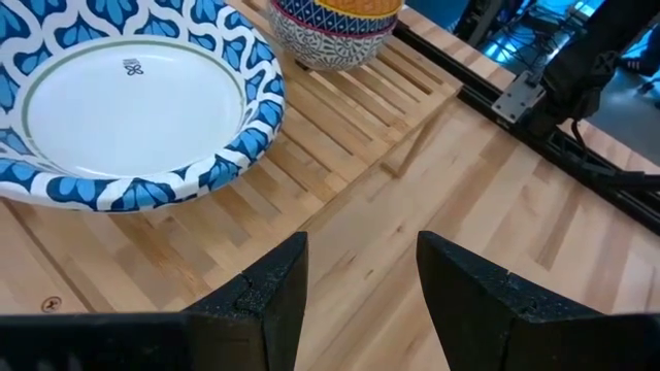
The estimated depth of the patterned bowl at (x=335, y=30) from the camera is 25.4 cm.
The estimated depth of the wide blue-and-white bowl at (x=135, y=103) from the camera is 23.1 cm.
For the TCP to aim directly at the wide blue-and-white bowl at (x=135, y=103), the required in-plane correction is 14.8 cm left and 3.3 cm up.
In the tool frame, the up-or-down offset from the tool line to the patterned bowl at (x=335, y=30) is 8.3 cm up.
